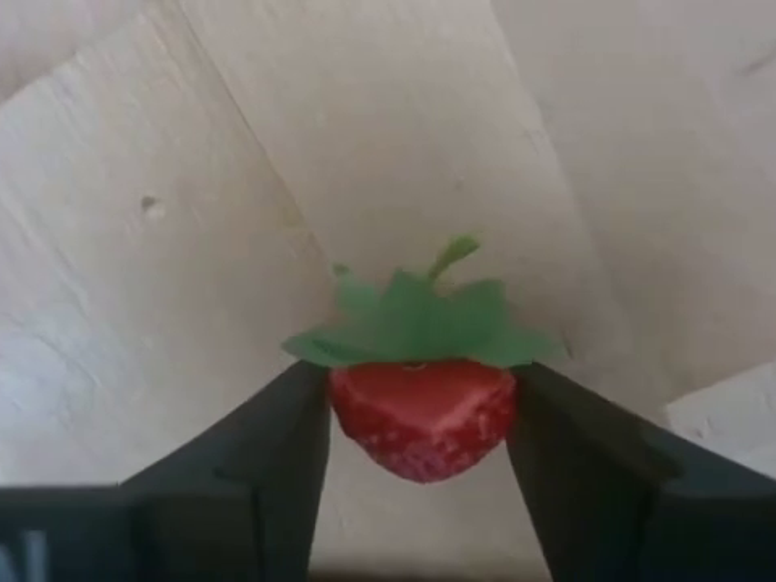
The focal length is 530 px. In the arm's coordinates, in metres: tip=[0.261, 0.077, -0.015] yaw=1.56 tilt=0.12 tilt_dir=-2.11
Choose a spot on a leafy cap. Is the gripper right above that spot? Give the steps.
Leafy cap: at (417, 316)
Where the gripper would land: (425, 376)
Error right in the picture ≈ -0.002 m
Error up in the picture ≈ 0.015 m
Picture right, in the arm's axes = (cos(yaw), sin(yaw)) = (cos(1.56), sin(1.56)) = (0.011, 1.000)
Picture up, in the arm's axes = (-sin(yaw), cos(yaw)) = (-1.000, 0.011)
Move = error right × picture right + error up × picture up = -0.002 × (0.011, 1.000) + 0.015 × (-1.000, 0.011) = (-0.015, -0.002) m
Goal = tip + move = (0.261, 0.077) + (-0.015, -0.002) = (0.246, 0.075) m
Distance to move = √((-0.015)² + (-0.002)²) = 0.015 m
Lined up (within 0.02 m)? 0.015 < 0.02, so yes
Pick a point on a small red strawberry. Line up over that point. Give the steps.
Small red strawberry: at (424, 419)
Where the gripper would land: (425, 376)
Error right in the picture ≈ 0.000 m
Error up in the picture ≈ 0.006 m, ignoring height (the point only appears below the landing spot because of the viewpoint)
Picture right, in the arm's axes = (cos(yaw), sin(yaw)) = (cos(1.56), sin(1.56)) = (0.011, 1.000)
Picture up, in the arm's axes = (-sin(yaw), cos(yaw)) = (-1.000, 0.011)
Move = error right × picture right + error up × picture up = 0.000 × (0.011, 1.000) + 0.006 × (-1.000, 0.011) = (-0.006, 0.000) m
Goal = tip + move = (0.261, 0.077) + (-0.006, 0.000) = (0.255, 0.077) m
Distance to move = √((-0.006)² + 0.000²) = 0.006 m
Already lined up (within 0.02 m)? 0.006 < 0.02, so yes
